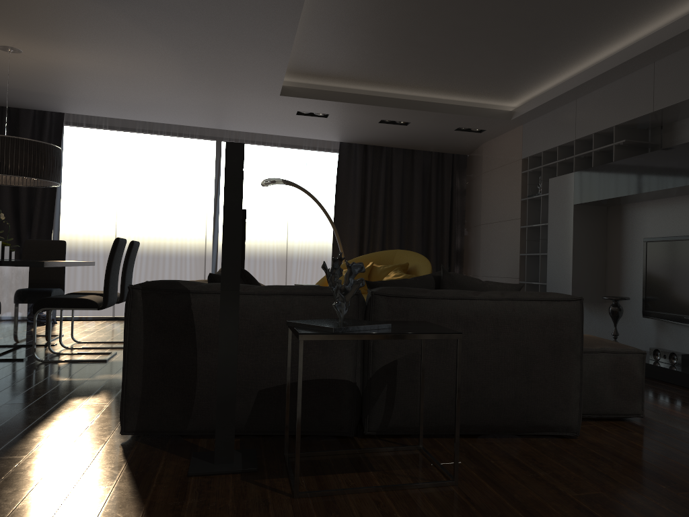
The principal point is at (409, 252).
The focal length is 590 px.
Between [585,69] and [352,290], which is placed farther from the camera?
[585,69]

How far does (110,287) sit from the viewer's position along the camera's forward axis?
463 centimetres

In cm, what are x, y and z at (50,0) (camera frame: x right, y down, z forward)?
(-238, -168, 393)

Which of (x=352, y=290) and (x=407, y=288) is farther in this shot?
(x=407, y=288)

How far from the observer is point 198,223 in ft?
26.1

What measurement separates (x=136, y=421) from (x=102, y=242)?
571 centimetres

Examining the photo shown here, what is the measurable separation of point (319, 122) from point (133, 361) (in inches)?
195

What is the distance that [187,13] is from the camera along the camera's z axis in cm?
408

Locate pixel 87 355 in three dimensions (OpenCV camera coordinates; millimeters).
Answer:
(-2643, 839, 4849)

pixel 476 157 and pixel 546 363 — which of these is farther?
pixel 476 157

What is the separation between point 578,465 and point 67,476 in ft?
6.47

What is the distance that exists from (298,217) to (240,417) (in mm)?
6024

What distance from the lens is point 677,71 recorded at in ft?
14.8

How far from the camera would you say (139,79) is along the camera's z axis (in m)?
5.60

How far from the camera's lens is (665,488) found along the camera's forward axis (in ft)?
7.27

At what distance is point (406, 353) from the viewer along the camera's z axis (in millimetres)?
2711

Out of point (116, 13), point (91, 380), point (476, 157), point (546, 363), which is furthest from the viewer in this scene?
point (476, 157)

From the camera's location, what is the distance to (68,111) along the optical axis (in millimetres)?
6934

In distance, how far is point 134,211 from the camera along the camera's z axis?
7.69 metres

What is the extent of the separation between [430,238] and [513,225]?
199 cm

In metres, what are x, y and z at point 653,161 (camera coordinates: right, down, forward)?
(1.95, -0.72, 4.72)

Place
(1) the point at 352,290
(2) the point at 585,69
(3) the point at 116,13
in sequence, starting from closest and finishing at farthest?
(1) the point at 352,290 → (3) the point at 116,13 → (2) the point at 585,69

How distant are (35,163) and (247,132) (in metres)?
3.75
